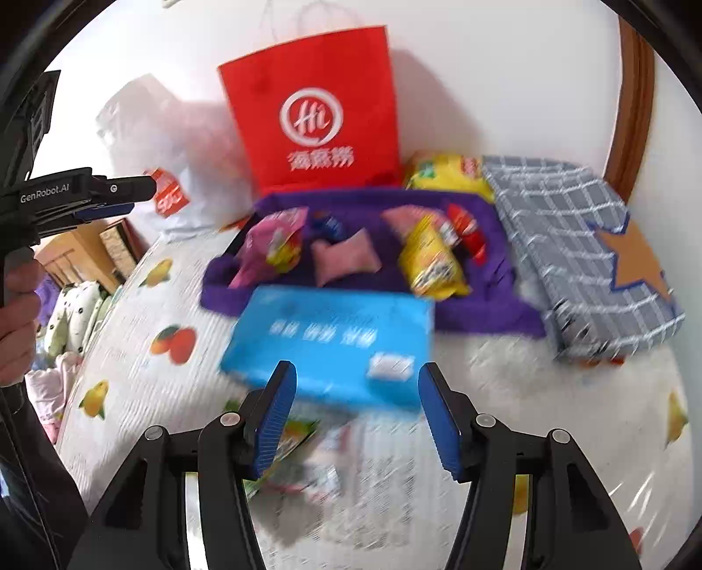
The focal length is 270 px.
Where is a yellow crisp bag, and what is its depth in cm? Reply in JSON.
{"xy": [432, 272], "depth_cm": 24.0}
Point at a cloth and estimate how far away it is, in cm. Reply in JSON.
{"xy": [564, 218], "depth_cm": 29.3}
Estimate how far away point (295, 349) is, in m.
0.18
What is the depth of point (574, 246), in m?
0.26
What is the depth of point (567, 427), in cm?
16.2
